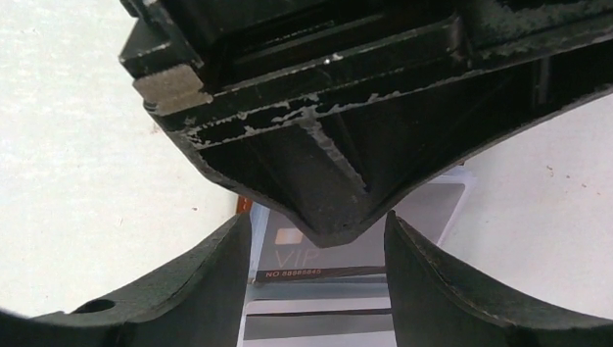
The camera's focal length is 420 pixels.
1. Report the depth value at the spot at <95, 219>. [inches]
Roughly 6.5 inches from the viewpoint.
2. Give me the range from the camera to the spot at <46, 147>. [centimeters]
Looks like 15.1 centimeters.
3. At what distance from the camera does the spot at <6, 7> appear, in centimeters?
Roughly 13.4 centimeters.
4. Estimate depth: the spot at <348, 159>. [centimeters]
Roughly 9.5 centimeters.
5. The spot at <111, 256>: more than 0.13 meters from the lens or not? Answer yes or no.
Yes.
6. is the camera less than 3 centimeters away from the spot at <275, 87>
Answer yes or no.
No.
